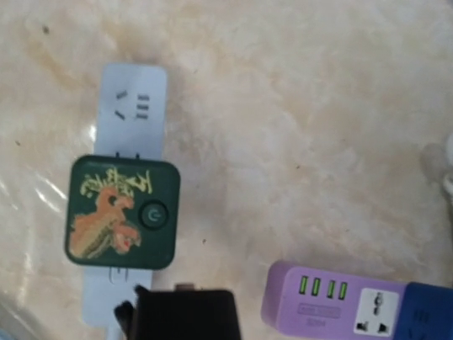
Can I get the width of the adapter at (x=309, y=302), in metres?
0.048
